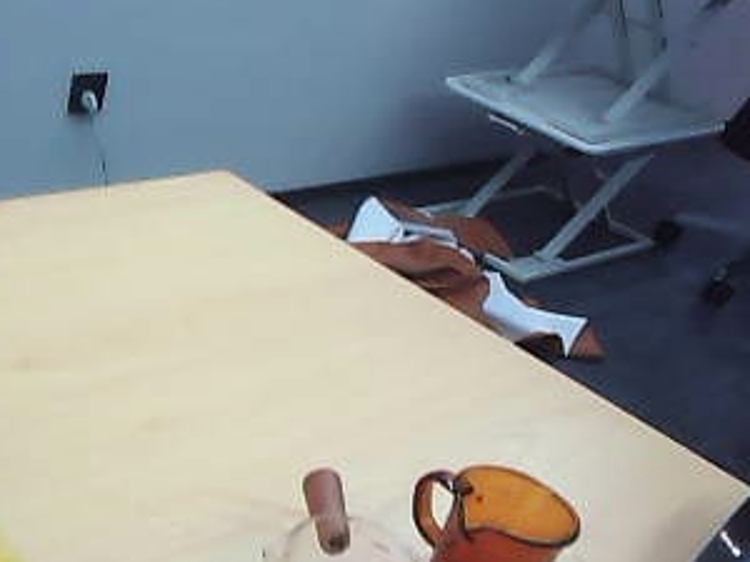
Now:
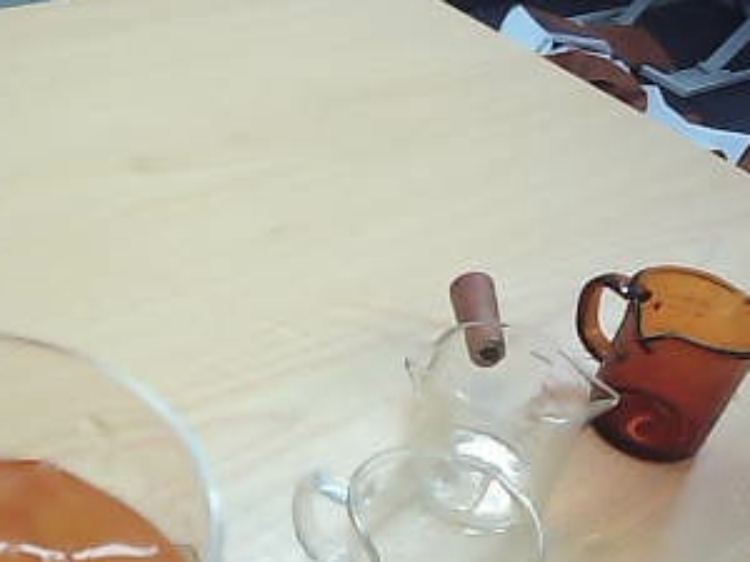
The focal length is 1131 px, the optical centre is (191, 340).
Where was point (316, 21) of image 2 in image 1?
[184, 230]
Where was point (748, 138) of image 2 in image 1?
[581, 321]
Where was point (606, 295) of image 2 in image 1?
[436, 490]
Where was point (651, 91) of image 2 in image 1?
[493, 277]
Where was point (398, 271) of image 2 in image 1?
[258, 463]
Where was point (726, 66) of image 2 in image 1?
[559, 255]
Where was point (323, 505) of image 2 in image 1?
out of view
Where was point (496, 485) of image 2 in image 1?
out of view
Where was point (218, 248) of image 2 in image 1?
[96, 443]
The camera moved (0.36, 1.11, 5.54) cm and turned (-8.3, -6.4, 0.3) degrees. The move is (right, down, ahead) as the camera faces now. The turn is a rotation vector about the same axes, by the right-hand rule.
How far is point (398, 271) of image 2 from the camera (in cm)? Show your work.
In image 1: (258, 463)
Lens distortion: small
Without the rotation = (258, 463) rotated by (8.3, 6.4, -0.3) degrees = (386, 298)
Disparity in y = 298 - 271 = 27 px
Pixels from centre = 298 - 340 = -42 px
Depth = (focal length × move down - pixels from centre × move ahead) / disparity = (1131 × 1.11 - (-42) × 5.54) / 27 = (1255.41 - (-232.68)) / 27 = 1488.09 / 27 = 55.1 cm
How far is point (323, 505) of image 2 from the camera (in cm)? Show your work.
In image 1: out of view, so can't triangulate
Depth by eye ≈ 42.2 cm
